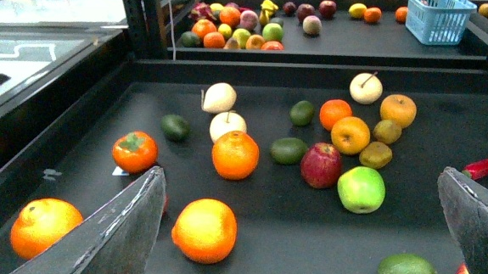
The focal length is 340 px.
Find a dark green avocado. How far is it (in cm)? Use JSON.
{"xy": [176, 127], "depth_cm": 78.0}
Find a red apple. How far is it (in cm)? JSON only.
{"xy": [322, 165], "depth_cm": 64.5}
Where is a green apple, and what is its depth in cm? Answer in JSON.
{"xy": [362, 188], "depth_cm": 58.8}
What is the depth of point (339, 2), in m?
1.911
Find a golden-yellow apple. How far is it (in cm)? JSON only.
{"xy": [350, 136], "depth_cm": 74.0}
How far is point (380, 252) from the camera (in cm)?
55.2
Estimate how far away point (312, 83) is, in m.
1.045
